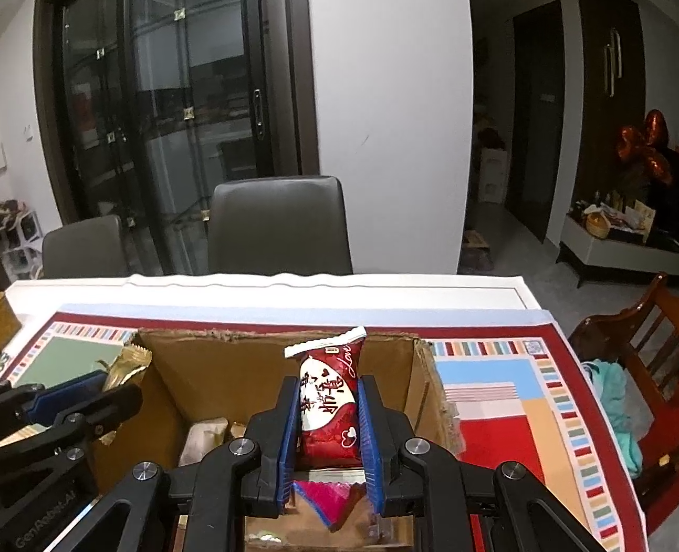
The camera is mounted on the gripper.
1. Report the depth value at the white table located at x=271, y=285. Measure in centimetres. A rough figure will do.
It's 57 centimetres away.
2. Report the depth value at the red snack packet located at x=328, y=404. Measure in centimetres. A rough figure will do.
It's 10 centimetres away.
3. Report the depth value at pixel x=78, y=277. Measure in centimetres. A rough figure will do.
It's 70 centimetres away.
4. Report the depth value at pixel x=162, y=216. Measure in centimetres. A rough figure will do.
It's 152 centimetres away.
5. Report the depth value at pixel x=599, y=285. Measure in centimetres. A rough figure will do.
It's 179 centimetres away.
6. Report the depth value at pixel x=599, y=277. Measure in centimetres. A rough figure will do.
It's 180 centimetres away.
